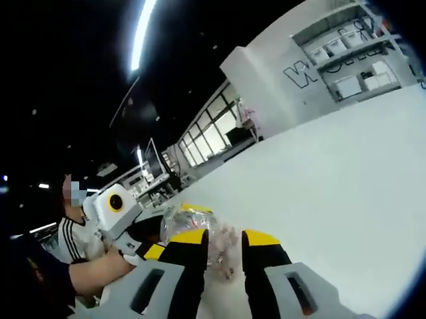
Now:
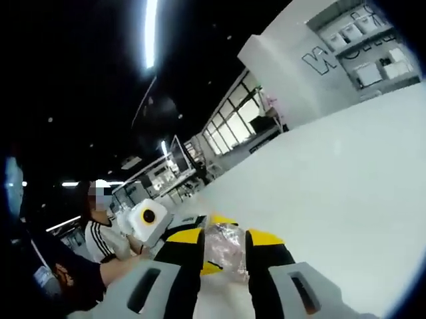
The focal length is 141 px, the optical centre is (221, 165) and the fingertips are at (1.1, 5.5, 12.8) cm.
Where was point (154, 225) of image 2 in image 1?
[121, 213]
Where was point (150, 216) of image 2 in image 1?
[117, 203]
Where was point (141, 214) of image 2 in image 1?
[108, 199]
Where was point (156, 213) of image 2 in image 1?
[124, 200]
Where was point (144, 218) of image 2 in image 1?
[110, 204]
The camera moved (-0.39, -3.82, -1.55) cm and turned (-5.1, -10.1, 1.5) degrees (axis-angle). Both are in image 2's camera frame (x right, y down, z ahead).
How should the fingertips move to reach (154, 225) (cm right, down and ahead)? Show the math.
Same point in image 1: (121, 213)
Lens distortion: noticeable, but triangulation still works here
Corrected for the turn = (121, 213) rotated by (5.1, 10.1, -1.5) degrees = (157, 197)
Shift in y = 197 - 225 = -28 px
Pixels from centre = 197 - 165 = 32 px
Depth = (focal length × move down - pixels from centre × move ahead) / shift = (141 × (-3.82) - 32 × (-1.55)) / (-28) = (-538.62 - (-49.6)) / (-28) = -489.02 / (-28) = 17.5 cm
Right of the camera ≈ -9.7 cm
Down from the camera ≈ 8.7 cm
Offset = (right, down, depth) - fingertips = (-9.7, 8.7, 17.5) - (1.1, 5.5, 12.8) = (-10.8, 3.2, 4.7) cm
Between the fingers? no
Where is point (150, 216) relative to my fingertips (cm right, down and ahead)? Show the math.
Same point in image 1: (117, 203)
Lens distortion: noticeable, but triangulation still works here
Corrected for the turn = (117, 203) rotated by (5.1, 10.1, -1.5) degrees = (153, 189)
Shift in y = 189 - 216 = -27 px
Pixels from centre = 189 - 165 = 24 px
Depth = (focal length × move down - pixels from centre × move ahead) / shift = (141 × (-3.82) - 24 × (-1.55)) / (-27) = (-538.62 - (-37.2)) / (-27) = -501.42 / (-27) = 18.6 cm
Right of the camera ≈ -11.0 cm
Down from the camera ≈ 7.8 cm
Offset = (right, down, depth) - fingertips = (-11.0, 7.8, 18.6) - (1.1, 5.5, 12.8) = (-12.1, 2.3, 5.8) cm
Between the fingers? no
